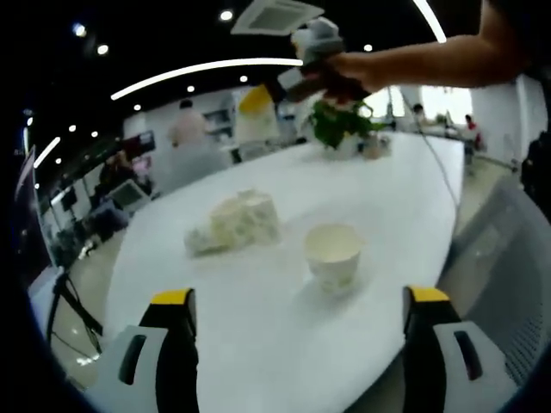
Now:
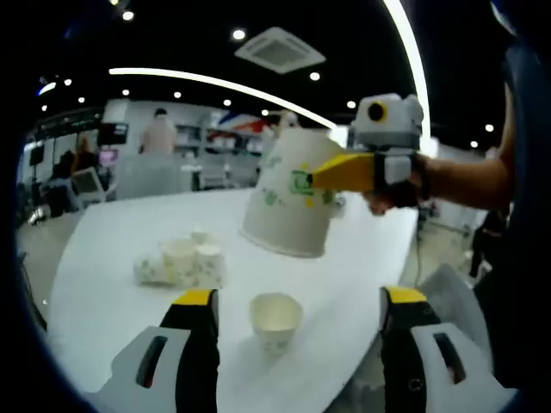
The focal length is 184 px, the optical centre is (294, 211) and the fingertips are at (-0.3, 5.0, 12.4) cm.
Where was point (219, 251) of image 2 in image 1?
[268, 200]
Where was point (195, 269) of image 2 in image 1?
[247, 224]
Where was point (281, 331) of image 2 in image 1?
[344, 262]
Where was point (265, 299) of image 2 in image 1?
[319, 232]
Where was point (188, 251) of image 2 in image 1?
[235, 208]
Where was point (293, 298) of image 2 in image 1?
[349, 226]
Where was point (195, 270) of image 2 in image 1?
[246, 225]
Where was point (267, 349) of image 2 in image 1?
[329, 290]
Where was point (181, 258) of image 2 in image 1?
[229, 215]
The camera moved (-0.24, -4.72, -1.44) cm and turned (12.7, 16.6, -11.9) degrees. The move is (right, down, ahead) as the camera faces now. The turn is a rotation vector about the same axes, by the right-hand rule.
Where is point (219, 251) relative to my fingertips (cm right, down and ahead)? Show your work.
Same point in image 1: (268, 200)
Lens distortion: too large to triangulate
Depth by eye ≈ 32.3 cm
Right of the camera ≈ -14.4 cm
Down from the camera ≈ 7.6 cm
Offset = (right, down, depth) - fingertips = (-14.4, 7.6, 32.3) - (-0.3, 5.0, 12.4) = (-14.1, 2.6, 19.9) cm
Between the fingers? no
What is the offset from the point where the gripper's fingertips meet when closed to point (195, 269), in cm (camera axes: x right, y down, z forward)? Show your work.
Same point in image 1: (247, 224)
Lens distortion: too large to triangulate
Depth by eye ≈ 30.2 cm
Right of the camera ≈ -18.9 cm
Down from the camera ≈ 11.1 cm
Offset = (right, down, depth) - fingertips = (-18.9, 11.1, 30.2) - (-0.3, 5.0, 12.4) = (-18.6, 6.1, 17.8) cm
Between the fingers? no
